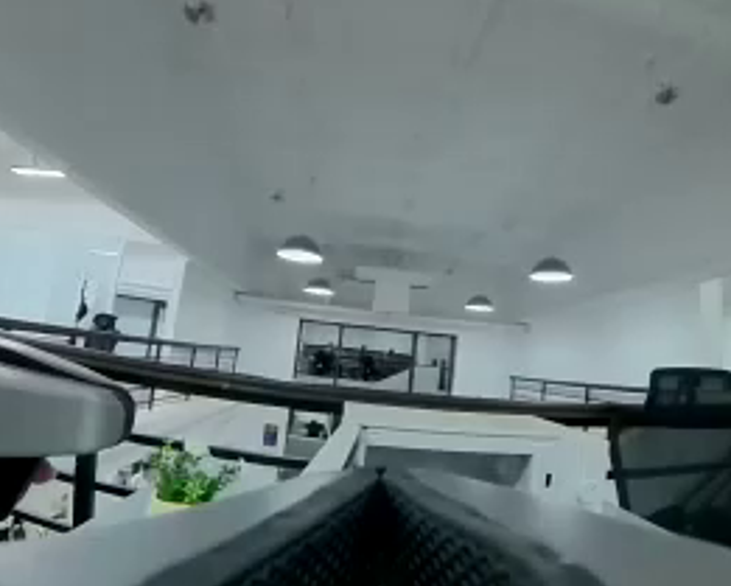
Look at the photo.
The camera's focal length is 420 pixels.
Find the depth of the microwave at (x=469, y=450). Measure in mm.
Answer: 610 millimetres
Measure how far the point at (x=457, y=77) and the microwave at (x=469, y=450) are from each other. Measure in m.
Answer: 3.340 metres
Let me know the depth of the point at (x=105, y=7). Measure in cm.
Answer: 221.3 centimetres
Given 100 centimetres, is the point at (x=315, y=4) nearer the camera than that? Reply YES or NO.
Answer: NO
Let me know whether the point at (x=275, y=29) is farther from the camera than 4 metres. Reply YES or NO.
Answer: NO
